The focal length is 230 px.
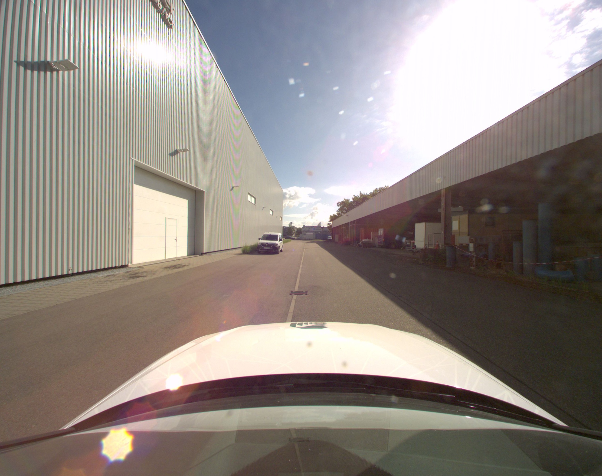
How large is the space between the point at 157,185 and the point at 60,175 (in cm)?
531

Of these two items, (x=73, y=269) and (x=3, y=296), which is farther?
(x=73, y=269)

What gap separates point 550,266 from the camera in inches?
294

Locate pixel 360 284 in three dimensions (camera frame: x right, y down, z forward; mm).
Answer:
(1737, 1496, 7088)

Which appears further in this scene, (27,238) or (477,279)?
(477,279)

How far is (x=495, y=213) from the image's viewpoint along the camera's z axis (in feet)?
41.9

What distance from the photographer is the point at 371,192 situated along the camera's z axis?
76743 millimetres

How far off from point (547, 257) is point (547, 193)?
46.6 feet

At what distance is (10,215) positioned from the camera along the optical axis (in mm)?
5422

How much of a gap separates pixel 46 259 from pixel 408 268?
40.3 ft

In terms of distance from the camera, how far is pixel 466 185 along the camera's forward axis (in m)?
16.8

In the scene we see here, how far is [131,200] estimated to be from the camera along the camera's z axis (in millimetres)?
9125

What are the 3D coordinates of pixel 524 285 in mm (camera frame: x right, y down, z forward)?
(6246, 1367, 6417)

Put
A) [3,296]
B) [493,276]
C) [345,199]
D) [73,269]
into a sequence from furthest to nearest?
[345,199] > [493,276] > [73,269] > [3,296]

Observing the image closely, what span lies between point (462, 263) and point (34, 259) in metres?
15.6

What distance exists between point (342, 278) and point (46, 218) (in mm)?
8898

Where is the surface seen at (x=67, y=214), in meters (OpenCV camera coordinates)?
(-7.09, -0.65, 6.71)

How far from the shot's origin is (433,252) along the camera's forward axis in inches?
452

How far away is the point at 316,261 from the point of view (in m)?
13.6

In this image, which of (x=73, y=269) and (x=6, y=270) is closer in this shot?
(x=6, y=270)

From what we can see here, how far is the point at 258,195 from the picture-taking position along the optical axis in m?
32.9

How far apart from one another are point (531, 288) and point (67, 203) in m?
13.4

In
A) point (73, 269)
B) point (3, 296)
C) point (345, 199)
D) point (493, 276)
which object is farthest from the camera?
point (345, 199)
